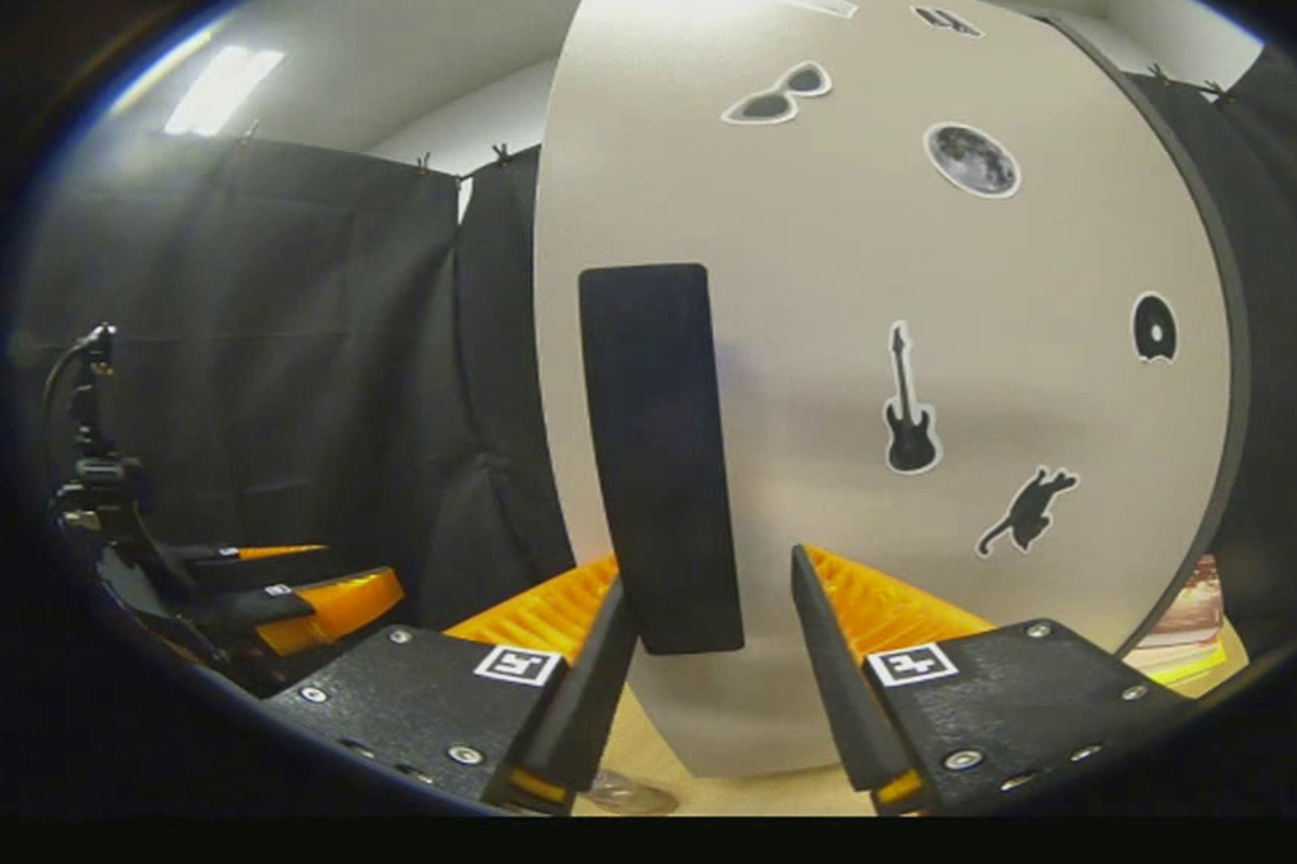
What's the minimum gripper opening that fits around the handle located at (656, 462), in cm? about 3.5 cm
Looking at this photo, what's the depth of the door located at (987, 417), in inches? about 5.7 in
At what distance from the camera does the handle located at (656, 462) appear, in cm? about 12.5 cm
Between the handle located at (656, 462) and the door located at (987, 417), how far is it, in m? about 0.118 m
